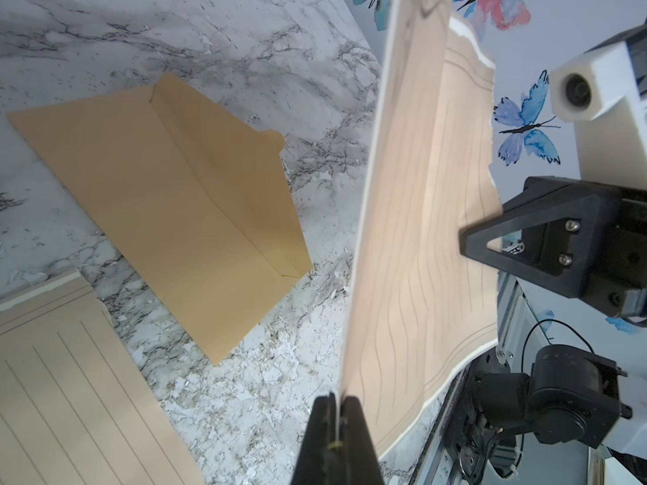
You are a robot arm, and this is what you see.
Report the depth value at the spot at pixel [184, 252].
Answer: 24.6 cm.
I'd like to know the distance between the tan envelope at [162, 205] and the spot at pixel [447, 480].
Answer: 40.6 cm.
From the camera's point of view, which is nearer: the spot at pixel [487, 179] or the spot at pixel [209, 403]?
Answer: The spot at pixel [487, 179].
depth from camera for the tan envelope at [162, 205]
Answer: 24.8 cm.
What's the depth of the spot at pixel [574, 339] in this frame?
Answer: 59.9 cm.
Range to the spot at pixel [257, 411]?
Answer: 24.1 cm.
Looking at this photo, what's the depth of the spot at pixel [447, 480]?
Answer: 33.0 cm.
